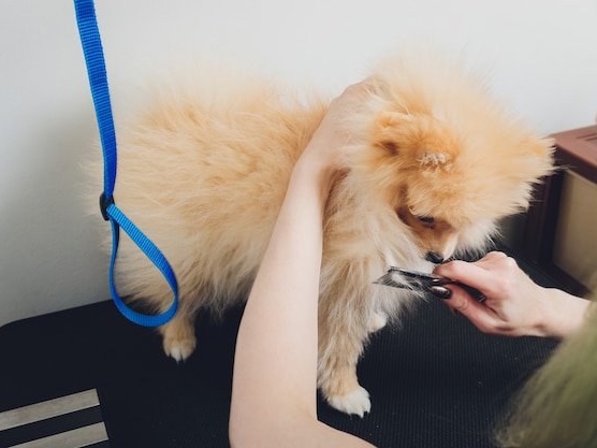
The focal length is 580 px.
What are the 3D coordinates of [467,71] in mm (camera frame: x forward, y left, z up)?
(779, -227, 205)

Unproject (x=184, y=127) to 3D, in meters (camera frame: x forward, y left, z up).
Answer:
(0.85, 0.17, 0.14)

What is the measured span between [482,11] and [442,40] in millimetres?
103

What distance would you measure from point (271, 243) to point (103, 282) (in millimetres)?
583

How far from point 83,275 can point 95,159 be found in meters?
0.26

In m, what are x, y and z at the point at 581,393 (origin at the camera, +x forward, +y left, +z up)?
(0.39, -0.19, -0.11)

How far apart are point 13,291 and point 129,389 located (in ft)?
1.11

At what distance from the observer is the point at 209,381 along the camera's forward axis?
94 centimetres

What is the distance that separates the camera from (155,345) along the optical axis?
40.6 inches

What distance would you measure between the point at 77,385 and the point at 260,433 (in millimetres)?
491

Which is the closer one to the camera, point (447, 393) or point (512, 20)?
point (447, 393)

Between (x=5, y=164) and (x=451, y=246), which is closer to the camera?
(x=451, y=246)

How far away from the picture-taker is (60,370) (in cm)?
97

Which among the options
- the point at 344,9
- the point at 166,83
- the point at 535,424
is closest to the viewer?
the point at 535,424

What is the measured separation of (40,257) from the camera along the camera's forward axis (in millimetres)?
1070

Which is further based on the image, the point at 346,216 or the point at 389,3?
the point at 389,3

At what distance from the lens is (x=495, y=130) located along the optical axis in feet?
2.31

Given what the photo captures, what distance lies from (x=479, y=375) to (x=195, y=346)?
483 millimetres

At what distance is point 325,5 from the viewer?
1039mm

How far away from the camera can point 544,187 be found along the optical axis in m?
1.28

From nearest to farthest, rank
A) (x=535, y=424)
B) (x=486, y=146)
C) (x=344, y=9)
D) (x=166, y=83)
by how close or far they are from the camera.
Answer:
(x=535, y=424)
(x=486, y=146)
(x=166, y=83)
(x=344, y=9)

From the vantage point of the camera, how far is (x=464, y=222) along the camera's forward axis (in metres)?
0.72

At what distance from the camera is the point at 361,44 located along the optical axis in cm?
110
